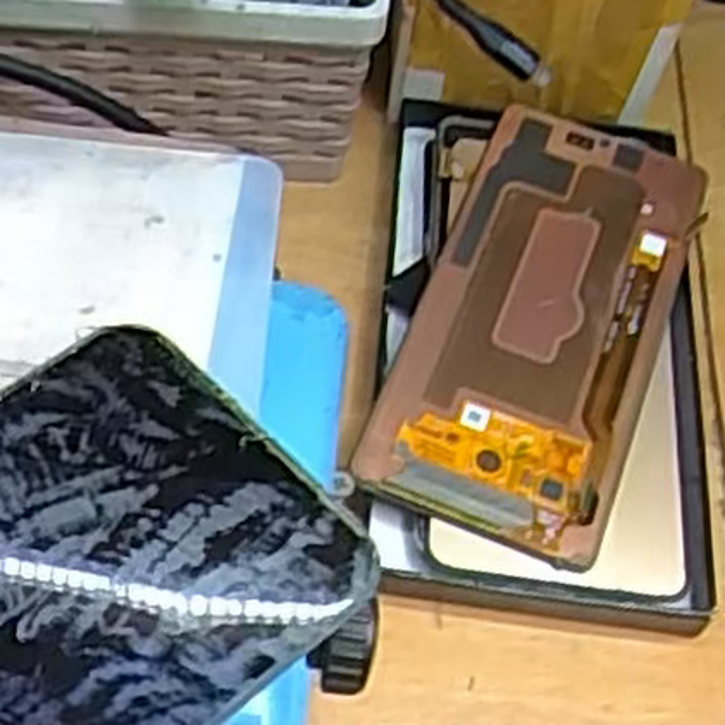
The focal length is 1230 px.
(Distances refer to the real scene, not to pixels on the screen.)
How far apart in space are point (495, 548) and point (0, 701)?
18.3cm

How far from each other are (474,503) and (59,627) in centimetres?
17.6

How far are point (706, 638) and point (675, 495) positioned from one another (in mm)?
39

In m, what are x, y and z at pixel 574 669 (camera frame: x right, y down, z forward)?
(0.057, 0.083, 0.335)

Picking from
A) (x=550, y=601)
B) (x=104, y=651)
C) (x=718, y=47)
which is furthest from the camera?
(x=718, y=47)

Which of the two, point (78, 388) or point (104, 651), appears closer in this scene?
point (104, 651)

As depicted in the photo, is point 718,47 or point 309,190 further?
point 718,47

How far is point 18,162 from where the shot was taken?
0.786 feet

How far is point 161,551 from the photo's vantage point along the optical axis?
192mm

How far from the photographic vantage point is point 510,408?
0.357 m

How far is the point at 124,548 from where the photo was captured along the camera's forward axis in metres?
0.191

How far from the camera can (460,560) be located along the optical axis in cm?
33.6

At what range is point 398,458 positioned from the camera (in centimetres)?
34.7

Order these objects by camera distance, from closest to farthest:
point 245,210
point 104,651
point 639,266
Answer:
point 104,651
point 245,210
point 639,266

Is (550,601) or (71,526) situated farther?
(550,601)

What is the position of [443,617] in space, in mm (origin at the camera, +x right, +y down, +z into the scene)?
(22, 70, 338)

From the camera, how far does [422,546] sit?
1.120 ft

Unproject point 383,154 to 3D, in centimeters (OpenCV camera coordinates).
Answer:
(0.7, -7.2, 43.0)

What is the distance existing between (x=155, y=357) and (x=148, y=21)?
0.582ft

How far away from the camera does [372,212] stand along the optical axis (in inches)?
16.42

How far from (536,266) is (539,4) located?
8.2 centimetres

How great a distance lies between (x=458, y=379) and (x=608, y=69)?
0.125 meters

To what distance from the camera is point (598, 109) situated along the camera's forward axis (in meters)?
0.427
